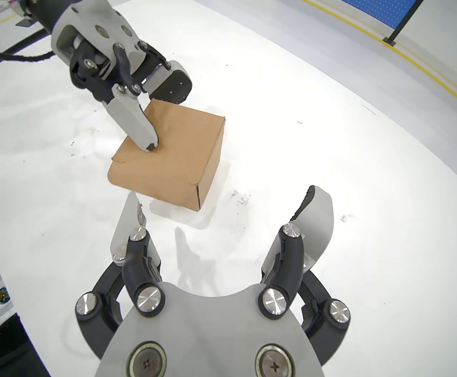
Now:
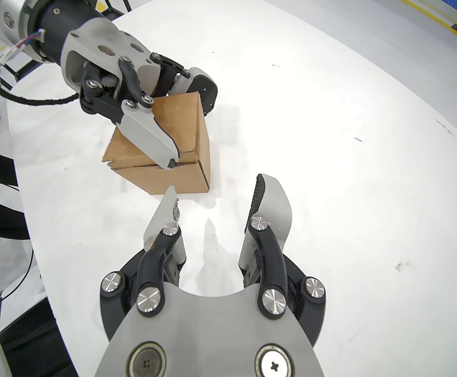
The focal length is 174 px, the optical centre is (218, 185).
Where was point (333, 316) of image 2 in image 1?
hidden
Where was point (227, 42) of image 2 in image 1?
[187, 45]
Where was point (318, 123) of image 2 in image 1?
[268, 111]
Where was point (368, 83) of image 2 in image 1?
[307, 80]
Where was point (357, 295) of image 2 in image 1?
hidden
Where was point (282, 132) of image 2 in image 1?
[239, 119]
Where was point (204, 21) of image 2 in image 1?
[164, 28]
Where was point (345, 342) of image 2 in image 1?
hidden
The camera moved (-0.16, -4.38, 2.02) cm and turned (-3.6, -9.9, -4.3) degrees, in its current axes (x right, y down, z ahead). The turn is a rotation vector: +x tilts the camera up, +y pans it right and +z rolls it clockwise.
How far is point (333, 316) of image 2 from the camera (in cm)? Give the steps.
Same point in image 1: hidden, so can't triangulate
Estimated depth ≈ 16.3 cm
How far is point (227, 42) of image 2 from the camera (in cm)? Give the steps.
Same point in image 1: (187, 45)
Lens distortion: too large to triangulate
Estimated depth ≈ 30.9 cm
